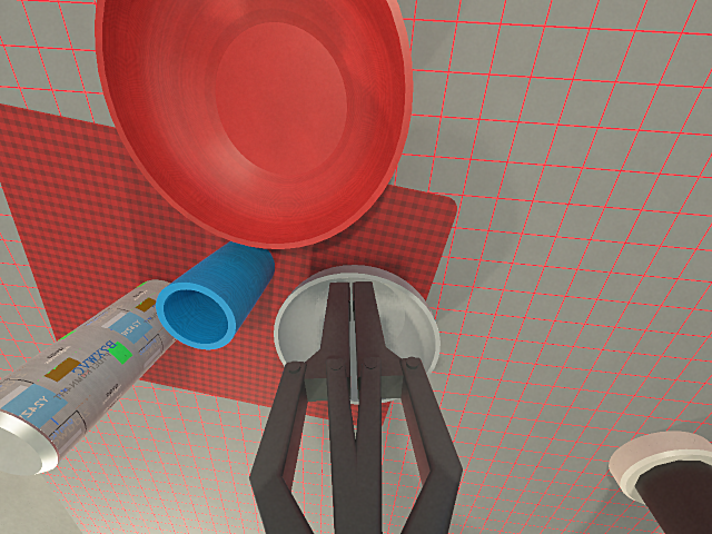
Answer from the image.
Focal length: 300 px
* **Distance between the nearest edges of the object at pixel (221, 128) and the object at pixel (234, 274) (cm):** 1.9cm
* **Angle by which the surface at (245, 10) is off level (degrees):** 31 degrees
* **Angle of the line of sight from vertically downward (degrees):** 27 degrees
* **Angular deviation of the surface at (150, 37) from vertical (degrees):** 34 degrees
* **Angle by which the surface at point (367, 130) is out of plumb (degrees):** 52 degrees
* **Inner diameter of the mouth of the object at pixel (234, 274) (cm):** 3.9cm
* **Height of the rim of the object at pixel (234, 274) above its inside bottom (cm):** 7.2cm
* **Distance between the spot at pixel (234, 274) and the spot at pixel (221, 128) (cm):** 9.5cm
